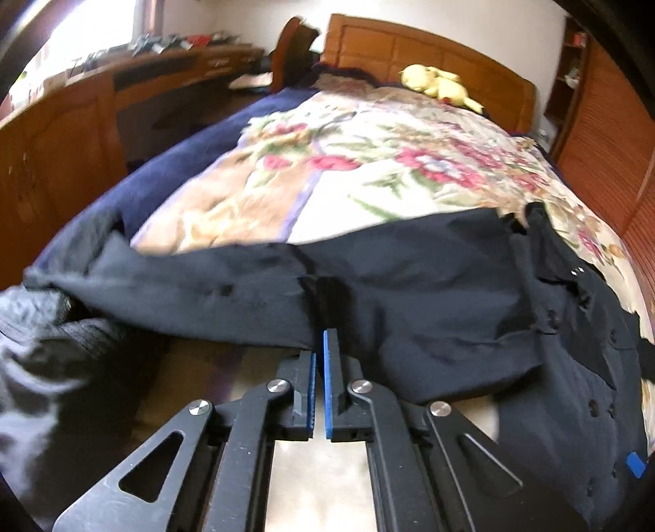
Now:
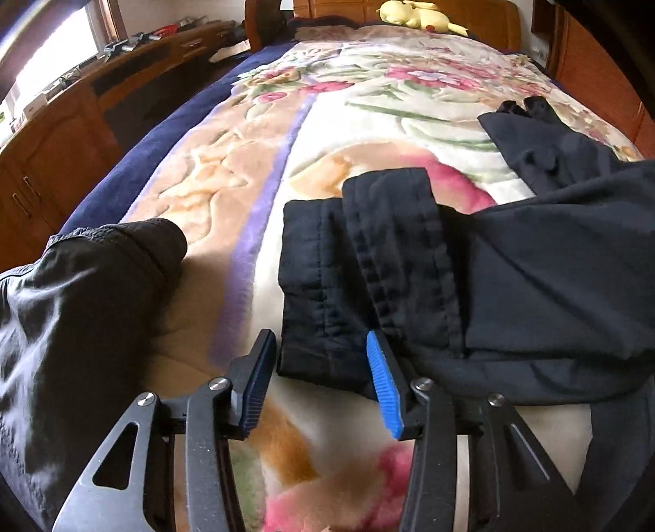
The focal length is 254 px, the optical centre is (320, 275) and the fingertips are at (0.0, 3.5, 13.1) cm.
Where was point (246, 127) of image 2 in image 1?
[244, 200]
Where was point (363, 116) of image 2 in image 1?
[363, 219]
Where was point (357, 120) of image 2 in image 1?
[356, 223]
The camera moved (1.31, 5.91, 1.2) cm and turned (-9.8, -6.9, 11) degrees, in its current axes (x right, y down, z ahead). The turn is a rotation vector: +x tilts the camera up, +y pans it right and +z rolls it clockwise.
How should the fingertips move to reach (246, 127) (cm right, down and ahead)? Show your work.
In image 1: (244, 200)
Lens distortion: too large to triangulate
Estimated depth: about 25.4 cm
Right of the camera: about -8.9 cm
Down from the camera: about -17.7 cm
From the fingertips = (right, down, depth) - fingertips = (-8.9, -17.7, 25.4) - (0.0, 3.5, 13.1) = (-8.9, -21.2, 12.3) cm
Is that point where the fingertips would close? no
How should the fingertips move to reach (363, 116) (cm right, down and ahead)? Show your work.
In image 1: (363, 219)
Lens distortion: too large to triangulate
Estimated depth: about 24.2 cm
Right of the camera: about 4.8 cm
Down from the camera: about -18.0 cm
From the fingertips = (right, down, depth) - fingertips = (4.8, -18.0, 24.2) - (0.0, 3.5, 13.1) = (4.8, -21.5, 11.1) cm
Is that point where the fingertips would close? no
